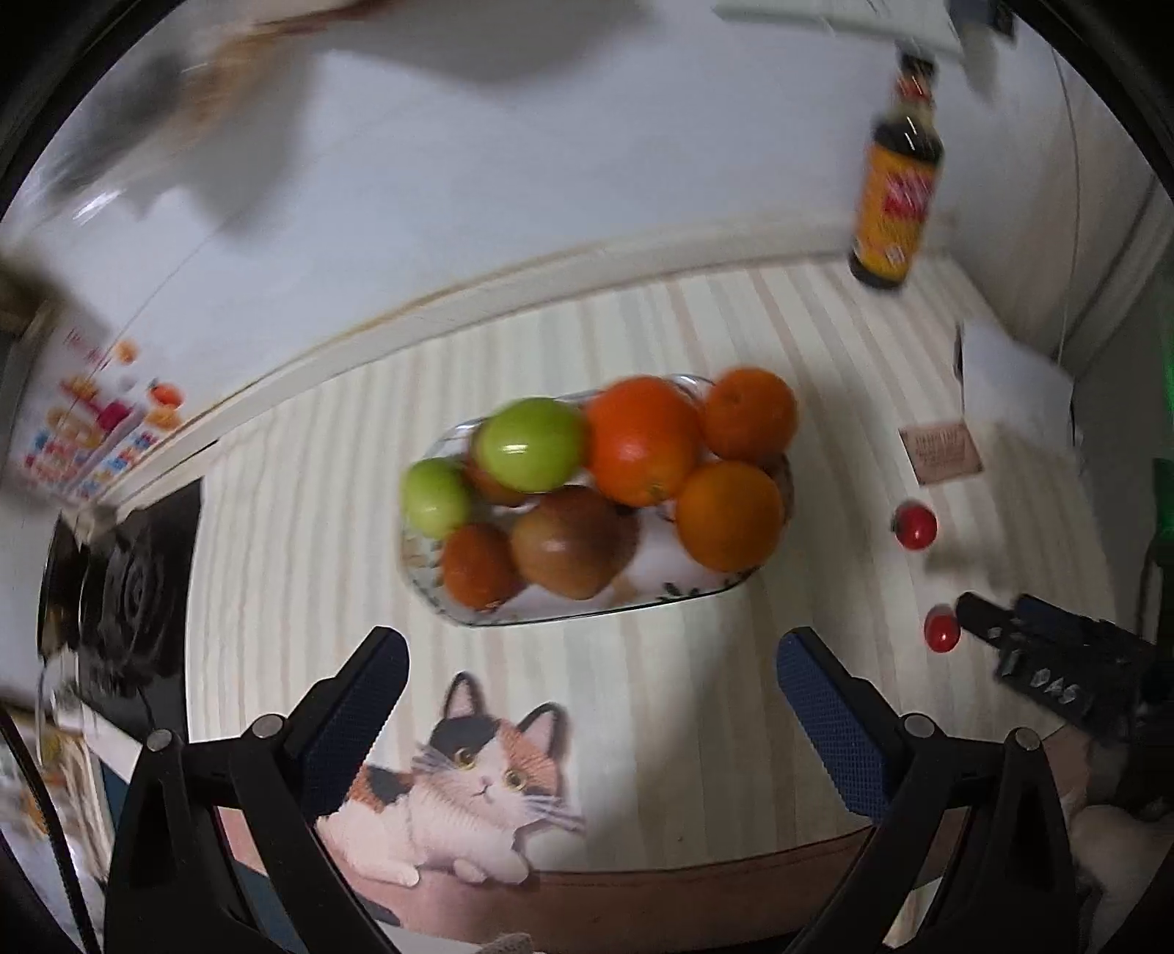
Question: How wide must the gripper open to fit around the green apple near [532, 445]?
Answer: about 6.0 cm

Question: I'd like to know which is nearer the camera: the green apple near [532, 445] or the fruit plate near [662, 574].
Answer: the green apple

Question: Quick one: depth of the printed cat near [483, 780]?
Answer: about 26.1 cm

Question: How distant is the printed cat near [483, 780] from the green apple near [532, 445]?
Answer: about 22.8 cm

